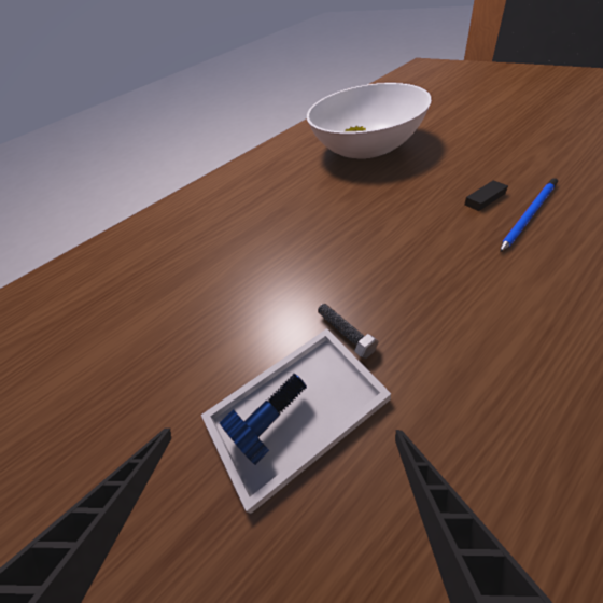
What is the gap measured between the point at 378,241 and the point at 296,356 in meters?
0.17

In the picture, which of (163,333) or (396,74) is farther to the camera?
(396,74)

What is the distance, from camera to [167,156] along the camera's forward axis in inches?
88.17

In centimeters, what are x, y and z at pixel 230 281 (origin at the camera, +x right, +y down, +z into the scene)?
(-8.1, -2.3, 36.2)

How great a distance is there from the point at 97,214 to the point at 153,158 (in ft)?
2.18

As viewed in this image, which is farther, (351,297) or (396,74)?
(396,74)

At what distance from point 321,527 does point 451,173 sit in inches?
16.87

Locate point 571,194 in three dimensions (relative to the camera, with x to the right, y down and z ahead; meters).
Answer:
(0.305, -0.121, 0.358)

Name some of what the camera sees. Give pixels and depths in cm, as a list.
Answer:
- bolt (261, 419): 22.1 cm
- tray (305, 421): 24.2 cm
- block (486, 195): 36.5 cm
- bowl (369, 114): 53.8 cm
- pen (528, 214): 33.7 cm

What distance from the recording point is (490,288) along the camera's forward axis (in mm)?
295

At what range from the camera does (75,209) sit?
195.1cm

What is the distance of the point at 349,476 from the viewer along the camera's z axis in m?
0.21

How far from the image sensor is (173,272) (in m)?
0.39

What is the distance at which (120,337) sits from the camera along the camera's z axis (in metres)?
0.34

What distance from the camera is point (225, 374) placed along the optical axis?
0.932ft

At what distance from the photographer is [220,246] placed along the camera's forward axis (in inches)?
16.11

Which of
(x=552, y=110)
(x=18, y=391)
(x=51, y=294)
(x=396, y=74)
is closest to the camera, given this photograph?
(x=18, y=391)

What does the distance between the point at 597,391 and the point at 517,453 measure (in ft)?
0.26
